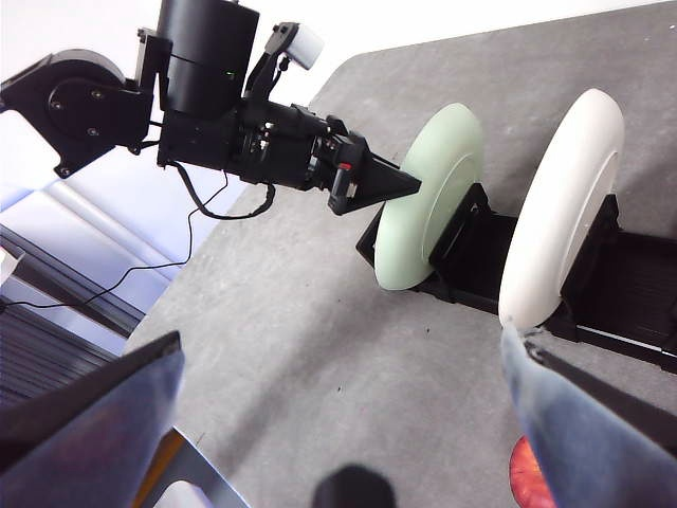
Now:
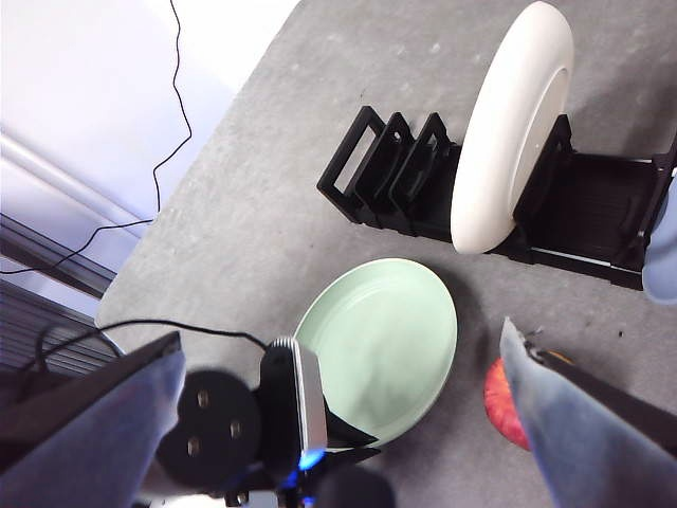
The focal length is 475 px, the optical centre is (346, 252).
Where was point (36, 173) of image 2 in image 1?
[78, 212]
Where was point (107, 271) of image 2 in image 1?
[135, 310]
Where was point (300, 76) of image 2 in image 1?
hidden
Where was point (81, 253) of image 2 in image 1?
[112, 291]
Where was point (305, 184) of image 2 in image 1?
[335, 239]
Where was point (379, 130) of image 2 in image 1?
hidden
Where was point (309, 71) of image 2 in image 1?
hidden
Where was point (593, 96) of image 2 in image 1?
[624, 174]
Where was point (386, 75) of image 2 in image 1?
hidden
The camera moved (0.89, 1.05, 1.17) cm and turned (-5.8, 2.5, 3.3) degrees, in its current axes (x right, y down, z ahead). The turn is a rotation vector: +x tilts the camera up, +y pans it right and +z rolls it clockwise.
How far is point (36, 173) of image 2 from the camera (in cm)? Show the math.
In image 1: (78, 212)
Lens distortion: small
With the camera's turn undone = (78, 212) rotated by (5.8, -2.5, -3.3) degrees = (43, 178)
Shift in x = 43 - 36 = 7 px, too small to triangulate
Estimated depth: about 107.0 cm
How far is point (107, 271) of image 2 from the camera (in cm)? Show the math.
In image 1: (135, 310)
Lens distortion: small
With the camera's turn undone = (135, 310) rotated by (5.8, -2.5, -3.3) degrees = (114, 275)
Shift in x = 114 - 107 = 7 px, too small to triangulate
Estimated depth: about 122.4 cm
